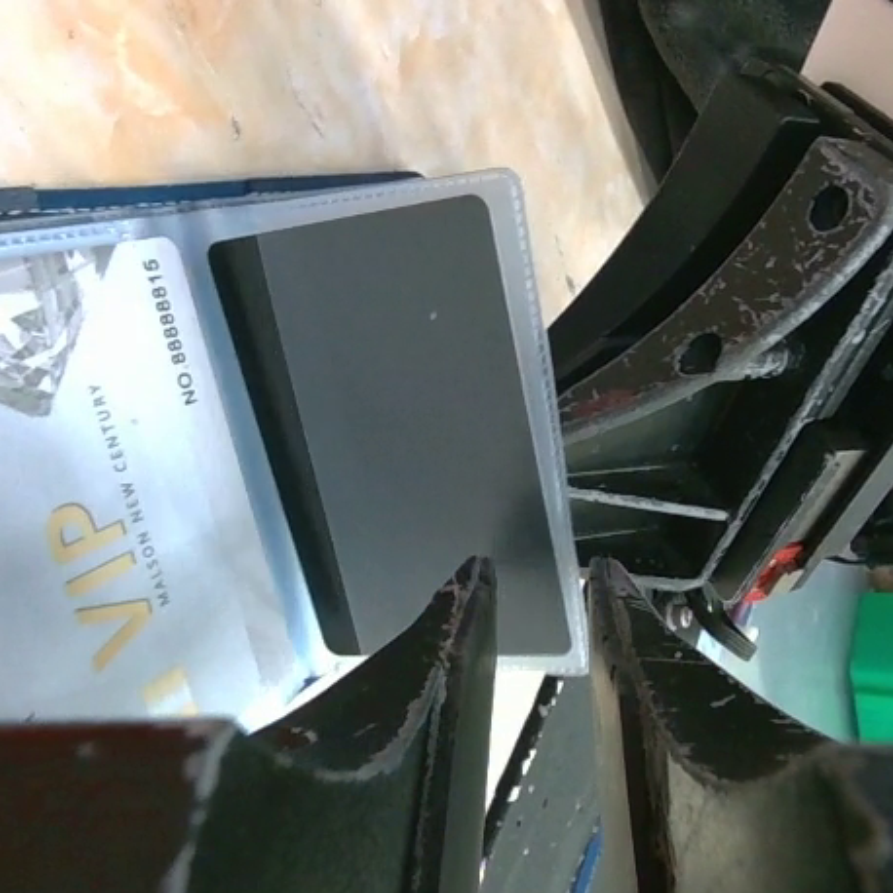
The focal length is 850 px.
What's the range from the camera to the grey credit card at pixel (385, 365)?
~14.4 cm.

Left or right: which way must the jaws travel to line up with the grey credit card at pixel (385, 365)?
Left.

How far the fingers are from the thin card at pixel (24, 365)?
~8.7 cm.

